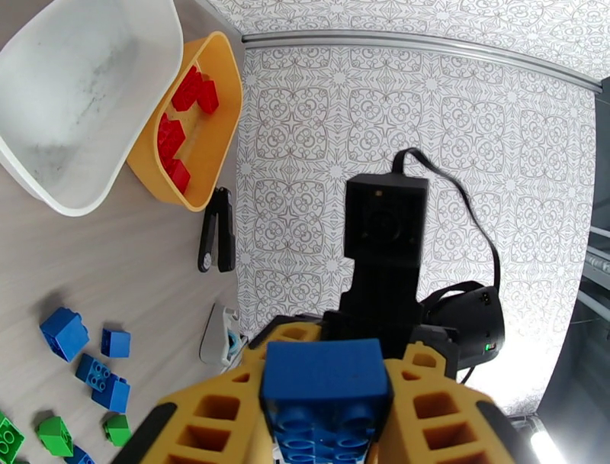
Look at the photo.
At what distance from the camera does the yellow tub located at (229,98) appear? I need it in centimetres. 49.9
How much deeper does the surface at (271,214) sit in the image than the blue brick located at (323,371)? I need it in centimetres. 66.5
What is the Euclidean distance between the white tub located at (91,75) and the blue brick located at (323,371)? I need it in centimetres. 34.2
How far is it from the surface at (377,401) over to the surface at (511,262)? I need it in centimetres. 79.6
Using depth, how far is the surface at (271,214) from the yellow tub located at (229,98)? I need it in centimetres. 31.0
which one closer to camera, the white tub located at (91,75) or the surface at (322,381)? surface at (322,381)
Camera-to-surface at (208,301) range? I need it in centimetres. 60.0
